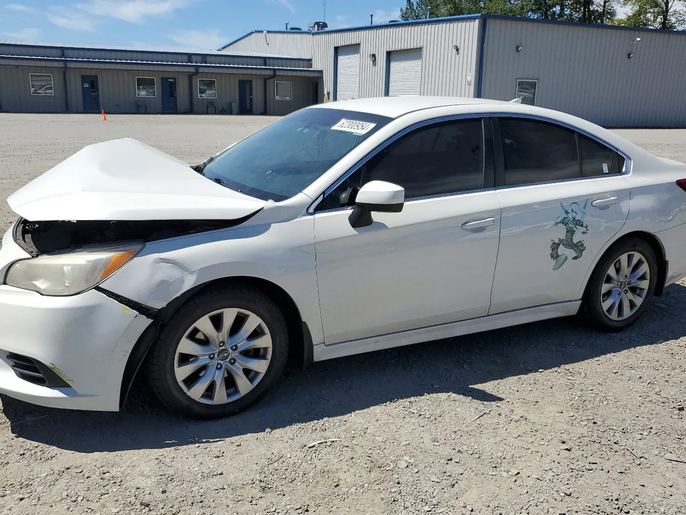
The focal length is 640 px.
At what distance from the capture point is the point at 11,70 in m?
35.9

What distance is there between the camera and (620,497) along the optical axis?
9.54 ft

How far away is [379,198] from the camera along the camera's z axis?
338 centimetres

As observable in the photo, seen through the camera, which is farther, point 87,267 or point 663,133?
point 663,133

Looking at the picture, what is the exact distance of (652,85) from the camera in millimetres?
33269

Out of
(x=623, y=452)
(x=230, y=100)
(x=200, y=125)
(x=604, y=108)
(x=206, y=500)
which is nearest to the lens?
(x=206, y=500)

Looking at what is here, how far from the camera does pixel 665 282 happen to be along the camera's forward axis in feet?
16.2

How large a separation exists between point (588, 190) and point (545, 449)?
1.95 metres

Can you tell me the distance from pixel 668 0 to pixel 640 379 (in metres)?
62.5

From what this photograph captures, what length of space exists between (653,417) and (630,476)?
688mm

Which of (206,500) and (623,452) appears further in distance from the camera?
(623,452)

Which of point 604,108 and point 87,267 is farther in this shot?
point 604,108

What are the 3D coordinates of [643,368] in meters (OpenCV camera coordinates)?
(1.99, 0.74, 4.23)

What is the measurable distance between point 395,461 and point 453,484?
31 centimetres

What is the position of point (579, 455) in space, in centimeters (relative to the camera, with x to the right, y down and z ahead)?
(120, 100, 324)

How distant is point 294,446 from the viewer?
10.5 feet

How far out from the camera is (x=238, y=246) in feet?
10.7

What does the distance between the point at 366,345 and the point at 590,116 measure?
31.7m

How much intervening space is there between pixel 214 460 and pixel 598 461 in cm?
191

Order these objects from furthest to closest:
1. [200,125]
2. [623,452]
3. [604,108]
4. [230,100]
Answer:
[230,100]
[604,108]
[200,125]
[623,452]

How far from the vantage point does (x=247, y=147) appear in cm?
453

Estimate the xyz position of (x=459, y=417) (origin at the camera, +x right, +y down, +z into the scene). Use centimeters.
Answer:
(65, 90, 355)

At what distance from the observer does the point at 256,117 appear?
121 feet
